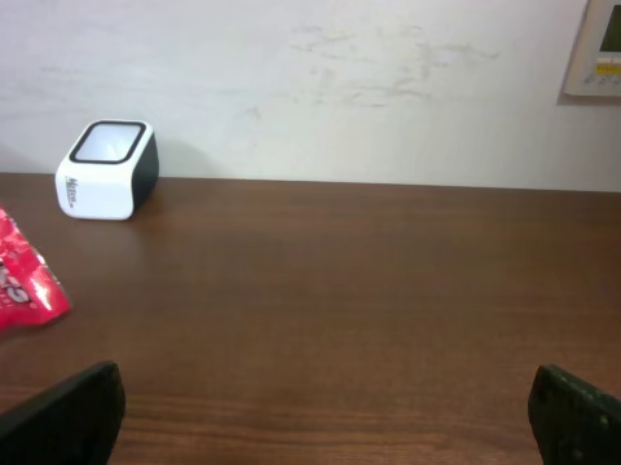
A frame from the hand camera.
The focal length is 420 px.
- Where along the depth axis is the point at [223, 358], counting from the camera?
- 0.322 m
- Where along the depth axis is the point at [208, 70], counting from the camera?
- 0.556 m
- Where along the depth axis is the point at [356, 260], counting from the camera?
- 0.445 m
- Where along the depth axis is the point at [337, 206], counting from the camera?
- 0.558 m
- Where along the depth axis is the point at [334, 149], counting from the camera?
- 0.604 m
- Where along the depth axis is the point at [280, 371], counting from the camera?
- 0.312 m
